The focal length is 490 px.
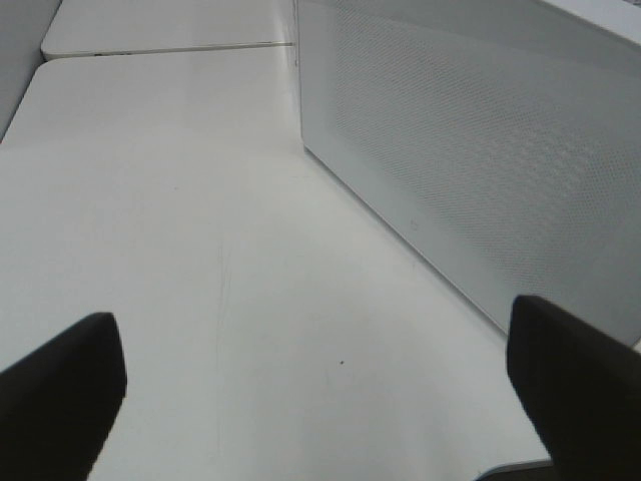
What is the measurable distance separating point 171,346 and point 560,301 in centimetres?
28.7

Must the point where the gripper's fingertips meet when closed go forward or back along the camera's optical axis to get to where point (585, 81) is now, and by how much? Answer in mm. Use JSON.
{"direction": "forward", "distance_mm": 123}

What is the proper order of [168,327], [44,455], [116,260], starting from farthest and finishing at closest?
[116,260], [168,327], [44,455]

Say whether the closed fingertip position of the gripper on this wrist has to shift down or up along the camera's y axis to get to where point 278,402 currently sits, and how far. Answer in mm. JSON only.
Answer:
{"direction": "down", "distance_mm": 104}

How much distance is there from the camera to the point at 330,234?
1.540 feet

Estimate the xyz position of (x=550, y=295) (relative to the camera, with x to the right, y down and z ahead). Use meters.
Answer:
(0.153, 0.051, 0.329)

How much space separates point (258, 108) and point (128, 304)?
11.24 inches

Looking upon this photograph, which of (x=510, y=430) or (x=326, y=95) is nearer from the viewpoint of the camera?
(x=510, y=430)

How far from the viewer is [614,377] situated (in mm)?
84

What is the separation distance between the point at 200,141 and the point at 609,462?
1.716ft

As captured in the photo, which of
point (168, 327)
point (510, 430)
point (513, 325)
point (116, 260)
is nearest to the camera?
point (513, 325)

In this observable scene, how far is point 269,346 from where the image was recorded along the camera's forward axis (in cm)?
39.5

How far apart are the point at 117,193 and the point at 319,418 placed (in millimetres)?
304

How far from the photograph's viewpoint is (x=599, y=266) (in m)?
0.287

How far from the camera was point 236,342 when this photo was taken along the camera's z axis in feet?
1.303

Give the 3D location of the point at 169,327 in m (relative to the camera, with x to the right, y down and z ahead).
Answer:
(-0.122, 0.089, 0.407)

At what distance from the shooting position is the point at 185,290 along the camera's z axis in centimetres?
43.0

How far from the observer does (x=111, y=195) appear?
1.650ft

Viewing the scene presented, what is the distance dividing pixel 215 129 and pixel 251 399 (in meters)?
0.321

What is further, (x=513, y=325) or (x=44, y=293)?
(x=44, y=293)

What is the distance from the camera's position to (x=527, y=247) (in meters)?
0.328

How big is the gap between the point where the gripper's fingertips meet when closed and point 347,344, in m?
0.284

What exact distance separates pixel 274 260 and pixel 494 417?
21.7 cm

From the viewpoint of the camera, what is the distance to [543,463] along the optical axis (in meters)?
0.340

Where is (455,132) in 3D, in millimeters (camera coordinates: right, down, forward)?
(92, -58, 335)

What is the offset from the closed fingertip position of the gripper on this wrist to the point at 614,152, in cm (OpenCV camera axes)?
(14.7, -6.4, 12.7)
